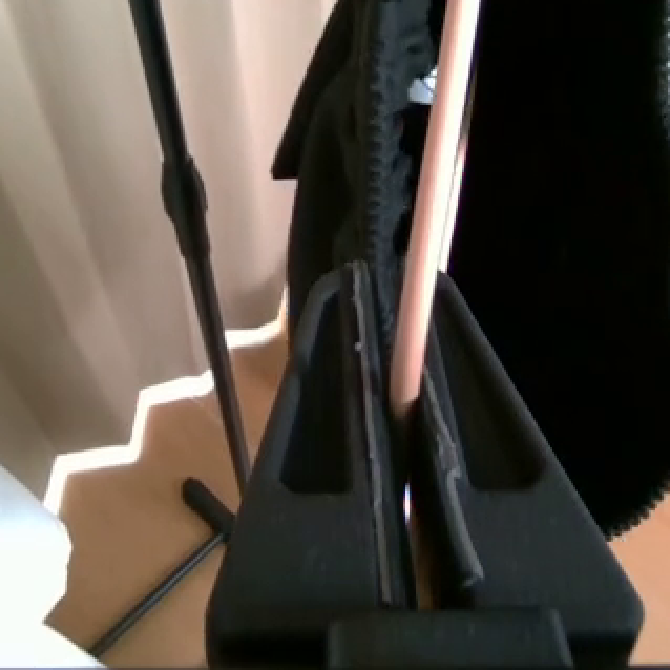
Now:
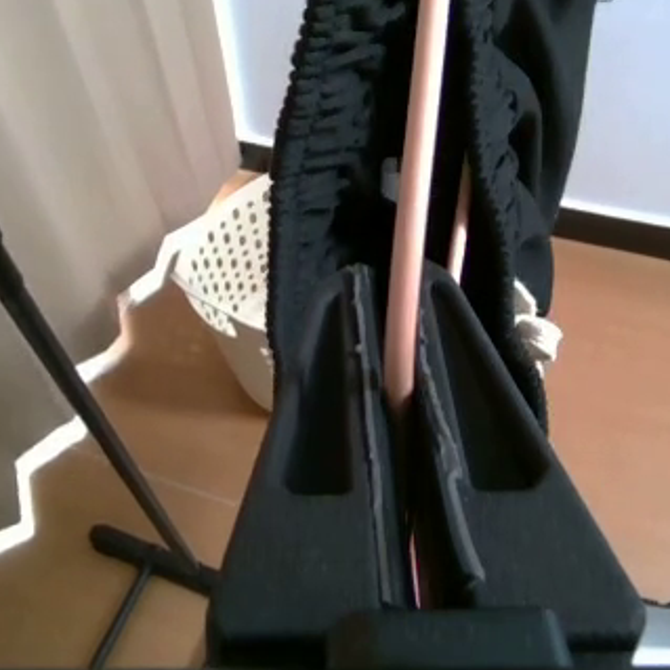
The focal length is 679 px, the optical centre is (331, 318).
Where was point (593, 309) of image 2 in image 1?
out of view
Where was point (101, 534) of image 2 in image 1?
[193, 487]
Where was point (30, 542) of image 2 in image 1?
[130, 467]
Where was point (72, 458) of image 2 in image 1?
[189, 407]
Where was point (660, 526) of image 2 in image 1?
out of view
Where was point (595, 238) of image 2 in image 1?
out of view
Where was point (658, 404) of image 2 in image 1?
out of view
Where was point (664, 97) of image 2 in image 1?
out of view
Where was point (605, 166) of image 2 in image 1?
out of view
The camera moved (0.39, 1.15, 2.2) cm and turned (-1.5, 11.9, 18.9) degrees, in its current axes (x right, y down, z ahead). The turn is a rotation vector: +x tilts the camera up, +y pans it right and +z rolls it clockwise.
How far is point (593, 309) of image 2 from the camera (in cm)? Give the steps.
Match in image 1: out of view, so can't triangulate
Depth ≈ 143.0 cm
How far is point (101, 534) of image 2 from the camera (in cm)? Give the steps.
Match in image 1: (193, 487)
Lens distortion: small
Corrected for the turn = (193, 487) rotated by (1.5, -11.9, -18.9) degrees = (106, 539)
Shift in x = 106 - 101 = 5 px, too small to triangulate
Depth ≈ 117.9 cm
